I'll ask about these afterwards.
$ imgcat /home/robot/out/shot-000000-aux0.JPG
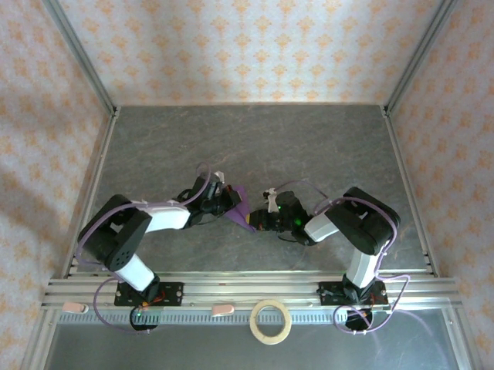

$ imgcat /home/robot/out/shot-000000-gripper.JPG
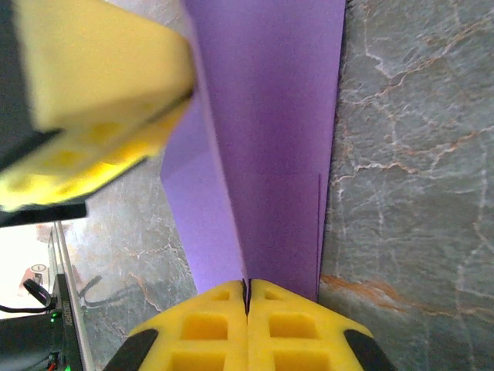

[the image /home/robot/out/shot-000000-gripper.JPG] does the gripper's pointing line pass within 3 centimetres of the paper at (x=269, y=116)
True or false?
False.
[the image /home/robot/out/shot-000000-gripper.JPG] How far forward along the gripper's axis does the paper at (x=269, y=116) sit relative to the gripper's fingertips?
4.1 centimetres.
